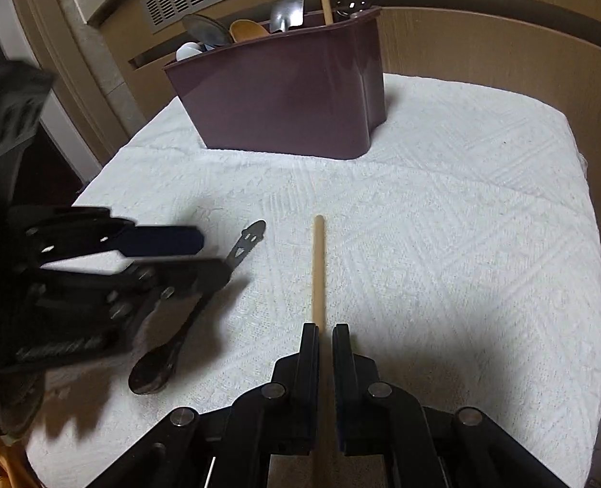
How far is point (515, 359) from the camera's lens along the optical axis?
10.0 cm

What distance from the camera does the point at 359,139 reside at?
200 mm

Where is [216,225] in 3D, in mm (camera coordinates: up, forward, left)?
(14, 208, 61)

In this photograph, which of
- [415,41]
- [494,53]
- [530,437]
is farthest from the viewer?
[415,41]

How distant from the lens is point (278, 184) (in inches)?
8.48

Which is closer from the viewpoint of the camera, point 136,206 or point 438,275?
point 438,275

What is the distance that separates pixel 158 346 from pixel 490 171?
0.24 m

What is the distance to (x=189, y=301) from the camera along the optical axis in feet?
0.57

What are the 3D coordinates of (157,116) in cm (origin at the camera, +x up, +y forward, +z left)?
(21.9, 43.3, 24.9)

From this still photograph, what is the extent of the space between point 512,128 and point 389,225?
0.16 meters

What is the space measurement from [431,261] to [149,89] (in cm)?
65.1

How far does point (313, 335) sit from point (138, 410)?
12.0 centimetres

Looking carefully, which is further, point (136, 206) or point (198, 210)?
point (136, 206)

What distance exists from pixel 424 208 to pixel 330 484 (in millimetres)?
155

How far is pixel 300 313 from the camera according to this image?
5.82 inches

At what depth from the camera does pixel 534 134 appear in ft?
0.59

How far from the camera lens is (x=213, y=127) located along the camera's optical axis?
0.829 ft

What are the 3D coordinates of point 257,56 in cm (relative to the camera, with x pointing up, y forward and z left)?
(12.5, 16.8, 3.1)

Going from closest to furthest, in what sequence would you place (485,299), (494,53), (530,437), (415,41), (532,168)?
(530,437)
(485,299)
(532,168)
(494,53)
(415,41)

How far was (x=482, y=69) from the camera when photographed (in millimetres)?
224

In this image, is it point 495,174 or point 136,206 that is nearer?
point 495,174

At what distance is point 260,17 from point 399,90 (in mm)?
221

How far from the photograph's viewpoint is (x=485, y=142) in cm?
18.6
